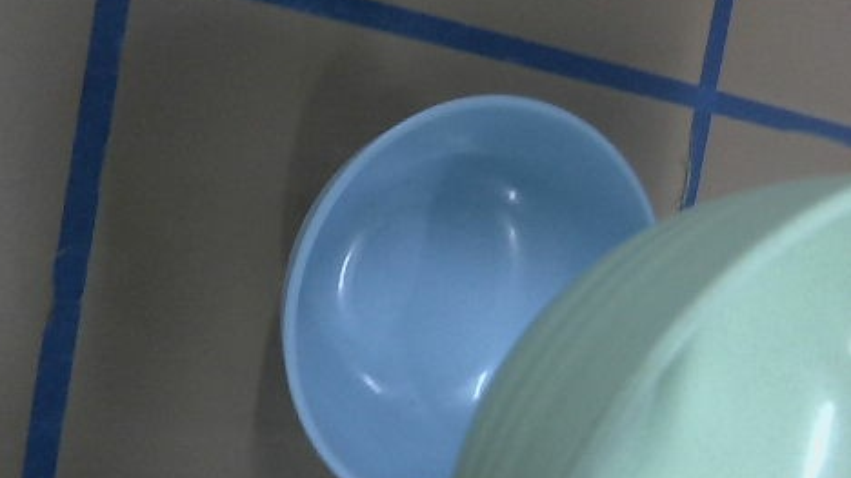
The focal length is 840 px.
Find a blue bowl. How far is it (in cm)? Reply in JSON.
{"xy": [444, 235], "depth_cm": 31.1}
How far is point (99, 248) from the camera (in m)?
0.273
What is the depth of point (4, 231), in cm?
26.2
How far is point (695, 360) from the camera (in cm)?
17.1
